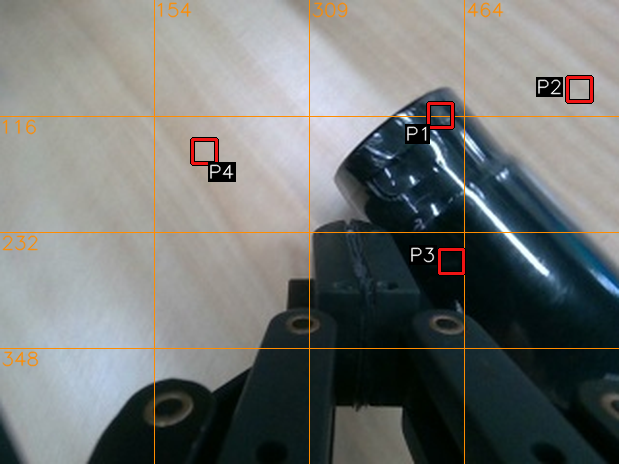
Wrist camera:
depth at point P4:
0.14 m.
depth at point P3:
0.08 m.
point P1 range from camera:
0.09 m.
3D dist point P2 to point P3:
0.09 m.
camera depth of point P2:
0.13 m.
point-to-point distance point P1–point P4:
0.08 m.
